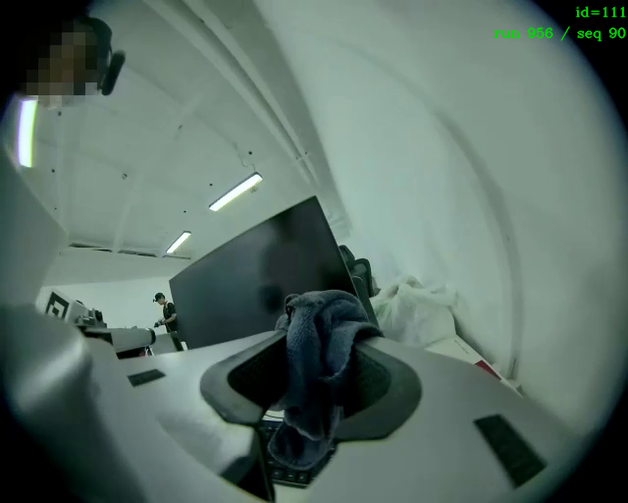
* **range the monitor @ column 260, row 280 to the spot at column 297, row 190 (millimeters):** 3596
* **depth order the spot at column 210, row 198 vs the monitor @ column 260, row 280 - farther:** spot at column 210, row 198
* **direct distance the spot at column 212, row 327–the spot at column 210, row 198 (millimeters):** 3499
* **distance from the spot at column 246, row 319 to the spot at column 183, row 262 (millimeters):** 5834
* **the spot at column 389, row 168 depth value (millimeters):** 428
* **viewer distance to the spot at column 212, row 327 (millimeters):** 366
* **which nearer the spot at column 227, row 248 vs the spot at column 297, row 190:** spot at column 227, row 248
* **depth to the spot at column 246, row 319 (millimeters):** 343
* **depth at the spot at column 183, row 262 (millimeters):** 4179
